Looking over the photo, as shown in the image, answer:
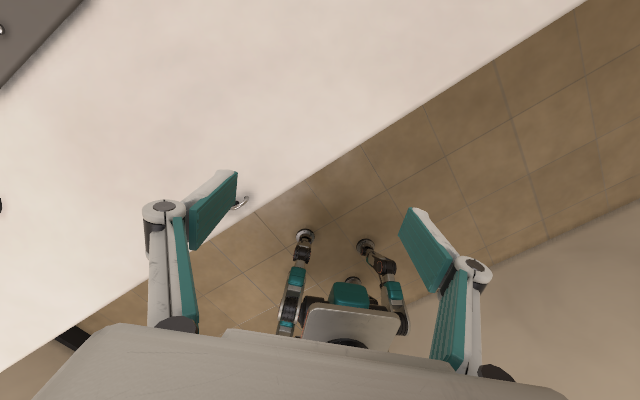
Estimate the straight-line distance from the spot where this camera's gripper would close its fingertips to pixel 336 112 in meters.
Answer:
0.22

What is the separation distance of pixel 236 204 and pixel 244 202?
0.077 ft

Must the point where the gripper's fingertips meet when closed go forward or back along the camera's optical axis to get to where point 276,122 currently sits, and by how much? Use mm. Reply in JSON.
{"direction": "forward", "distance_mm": 179}

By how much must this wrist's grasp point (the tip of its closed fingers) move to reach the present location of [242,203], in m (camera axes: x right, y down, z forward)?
(-0.117, -0.002, 0.205)

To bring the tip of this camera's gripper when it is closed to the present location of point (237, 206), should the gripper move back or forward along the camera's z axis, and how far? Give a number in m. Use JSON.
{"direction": "forward", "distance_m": 0.203}

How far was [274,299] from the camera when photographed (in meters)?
1.50

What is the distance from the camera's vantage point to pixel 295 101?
1.117ft

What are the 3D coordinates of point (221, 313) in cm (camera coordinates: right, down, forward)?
(-60.0, 69.1, 154.0)

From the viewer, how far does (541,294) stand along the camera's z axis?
118.7cm

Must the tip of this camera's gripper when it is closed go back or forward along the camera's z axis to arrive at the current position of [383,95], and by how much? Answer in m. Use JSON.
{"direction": "forward", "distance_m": 0.168}

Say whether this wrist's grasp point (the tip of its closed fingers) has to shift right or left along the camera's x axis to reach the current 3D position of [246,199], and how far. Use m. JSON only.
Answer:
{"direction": "left", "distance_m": 0.113}

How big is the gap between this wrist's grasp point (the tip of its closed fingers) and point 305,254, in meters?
0.87

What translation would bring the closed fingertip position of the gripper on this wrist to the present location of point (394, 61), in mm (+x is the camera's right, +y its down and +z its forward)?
(94, -184, 151)

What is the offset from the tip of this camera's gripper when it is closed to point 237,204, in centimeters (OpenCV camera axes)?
(-13.0, 0.0, 22.3)

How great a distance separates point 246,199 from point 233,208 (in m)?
0.02

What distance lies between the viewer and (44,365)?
4.550 ft

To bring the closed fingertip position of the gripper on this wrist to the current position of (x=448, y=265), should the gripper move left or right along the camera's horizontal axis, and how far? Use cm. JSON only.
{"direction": "right", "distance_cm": 6.4}

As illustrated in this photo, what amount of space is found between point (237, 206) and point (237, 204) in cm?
2.0

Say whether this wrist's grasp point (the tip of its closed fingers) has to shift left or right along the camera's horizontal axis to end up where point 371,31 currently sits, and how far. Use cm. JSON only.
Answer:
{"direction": "right", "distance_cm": 6.2}

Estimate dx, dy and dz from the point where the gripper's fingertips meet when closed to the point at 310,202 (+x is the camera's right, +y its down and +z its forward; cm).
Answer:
(-4.8, 0.5, 106.4)
